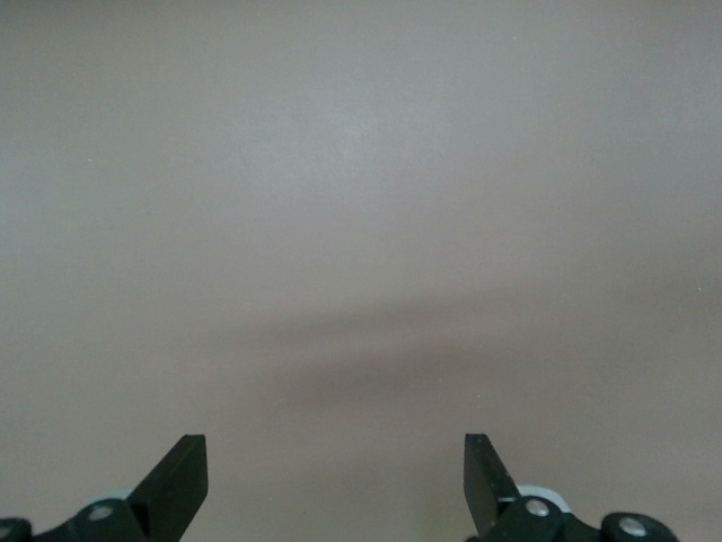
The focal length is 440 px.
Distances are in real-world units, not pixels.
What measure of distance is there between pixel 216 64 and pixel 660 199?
0.606 meters

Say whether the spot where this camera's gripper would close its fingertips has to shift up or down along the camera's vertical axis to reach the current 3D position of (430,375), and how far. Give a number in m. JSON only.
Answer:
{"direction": "down", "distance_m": 0.078}

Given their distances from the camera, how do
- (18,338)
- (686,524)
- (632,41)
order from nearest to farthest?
(632,41) < (18,338) < (686,524)

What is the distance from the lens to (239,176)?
1.865 feet

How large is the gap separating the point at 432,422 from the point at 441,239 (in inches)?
10.35

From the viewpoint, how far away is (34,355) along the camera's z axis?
1.981 ft

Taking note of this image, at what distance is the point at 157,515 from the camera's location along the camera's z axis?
118 millimetres

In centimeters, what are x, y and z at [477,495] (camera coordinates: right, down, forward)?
(3.6, 7.0, 13.9)

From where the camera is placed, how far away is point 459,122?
22.09 inches

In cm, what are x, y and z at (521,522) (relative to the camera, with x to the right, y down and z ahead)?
(3.6, 5.7, 10.0)

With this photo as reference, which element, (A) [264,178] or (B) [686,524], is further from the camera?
(B) [686,524]

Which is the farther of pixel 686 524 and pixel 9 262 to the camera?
pixel 686 524

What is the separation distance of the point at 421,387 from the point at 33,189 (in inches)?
22.99

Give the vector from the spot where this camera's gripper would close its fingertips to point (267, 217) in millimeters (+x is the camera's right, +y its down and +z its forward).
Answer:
(-117, -140, 413)

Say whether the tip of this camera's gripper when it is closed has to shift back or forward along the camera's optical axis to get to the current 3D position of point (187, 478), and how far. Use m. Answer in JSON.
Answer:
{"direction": "back", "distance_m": 0.029}

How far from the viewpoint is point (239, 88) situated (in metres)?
0.550

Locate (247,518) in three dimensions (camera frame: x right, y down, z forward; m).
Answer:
(-0.175, 0.364, 0.650)

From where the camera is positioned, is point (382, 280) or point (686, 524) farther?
point (686, 524)

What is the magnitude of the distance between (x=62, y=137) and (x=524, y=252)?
0.622m

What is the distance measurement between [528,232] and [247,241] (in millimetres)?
376

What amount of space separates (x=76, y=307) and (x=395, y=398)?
0.459 m

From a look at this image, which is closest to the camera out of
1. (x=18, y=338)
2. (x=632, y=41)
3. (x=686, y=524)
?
(x=632, y=41)

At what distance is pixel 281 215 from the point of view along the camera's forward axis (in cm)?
57.7

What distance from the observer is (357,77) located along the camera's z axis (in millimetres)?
550

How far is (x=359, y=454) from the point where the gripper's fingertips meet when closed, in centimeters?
51.0

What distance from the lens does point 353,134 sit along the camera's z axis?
56.2 centimetres

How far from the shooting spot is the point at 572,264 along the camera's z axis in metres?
0.594
